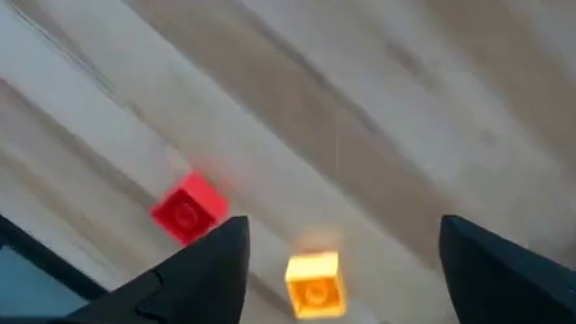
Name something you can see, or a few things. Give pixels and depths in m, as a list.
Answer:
- yellow-orange block [315, 283]: 0.255 m
- red block [190, 208]: 0.253 m

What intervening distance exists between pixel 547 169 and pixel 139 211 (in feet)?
0.811

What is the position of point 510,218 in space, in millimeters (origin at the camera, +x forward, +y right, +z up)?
(239, 131, -33)

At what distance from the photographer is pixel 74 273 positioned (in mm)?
309

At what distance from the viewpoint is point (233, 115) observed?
0.785 ft

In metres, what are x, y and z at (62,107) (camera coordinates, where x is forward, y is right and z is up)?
(0.255, -0.134, 0.032)

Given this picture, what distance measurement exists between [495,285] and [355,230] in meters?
0.181

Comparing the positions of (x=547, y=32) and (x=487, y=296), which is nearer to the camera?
(x=487, y=296)

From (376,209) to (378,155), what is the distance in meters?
0.036

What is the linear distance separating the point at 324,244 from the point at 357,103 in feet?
0.309

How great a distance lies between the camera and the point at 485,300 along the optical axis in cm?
8.1

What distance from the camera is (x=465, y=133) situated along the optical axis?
22.3cm

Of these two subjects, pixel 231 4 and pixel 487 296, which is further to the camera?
pixel 231 4

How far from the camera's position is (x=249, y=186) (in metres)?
0.257

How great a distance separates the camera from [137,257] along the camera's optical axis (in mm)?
294

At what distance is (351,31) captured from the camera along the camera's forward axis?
0.691 feet

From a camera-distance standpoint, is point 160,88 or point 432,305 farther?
point 432,305

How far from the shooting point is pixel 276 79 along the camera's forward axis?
0.227 meters
